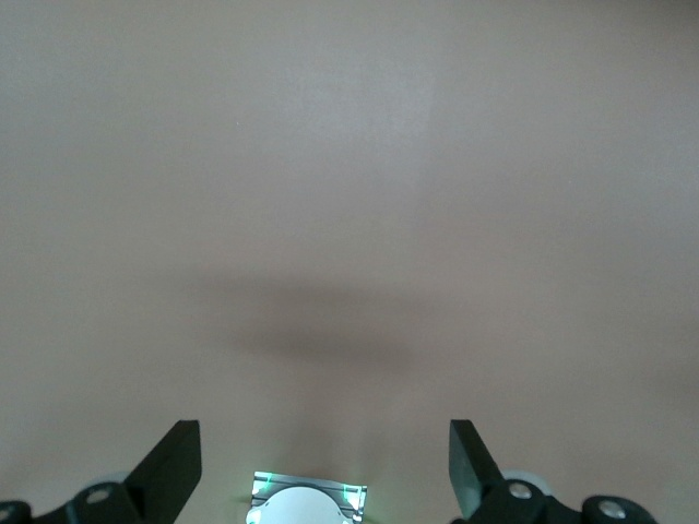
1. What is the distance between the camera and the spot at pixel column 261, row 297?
approximately 0.653 m
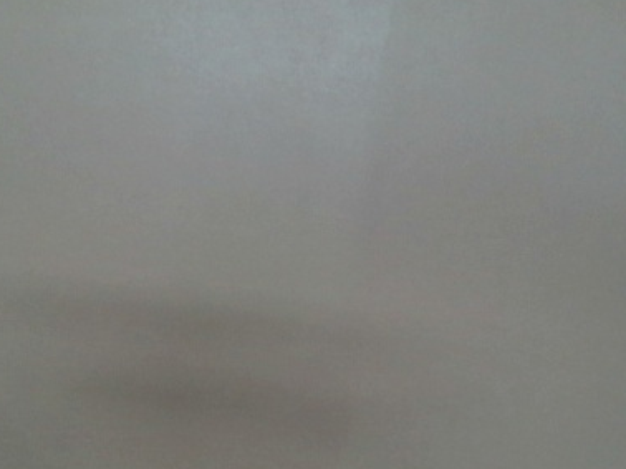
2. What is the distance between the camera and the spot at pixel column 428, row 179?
approximately 0.649 m
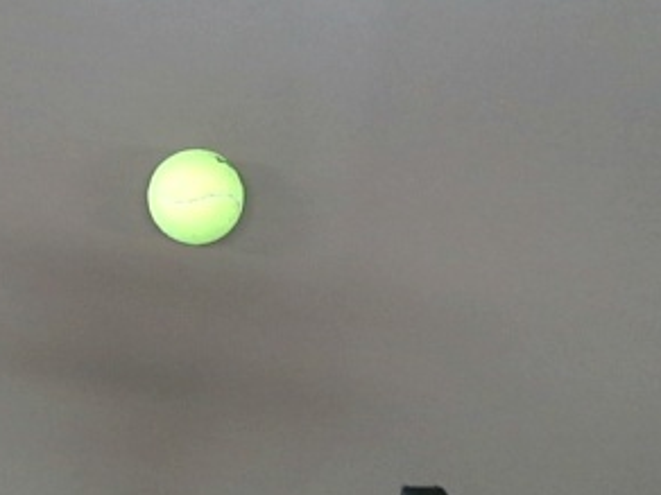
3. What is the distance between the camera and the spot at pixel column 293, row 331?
approximately 0.664 m
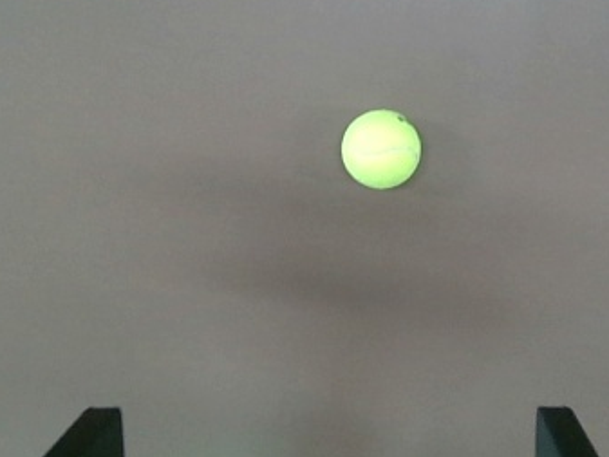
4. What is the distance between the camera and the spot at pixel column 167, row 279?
approximately 0.687 m
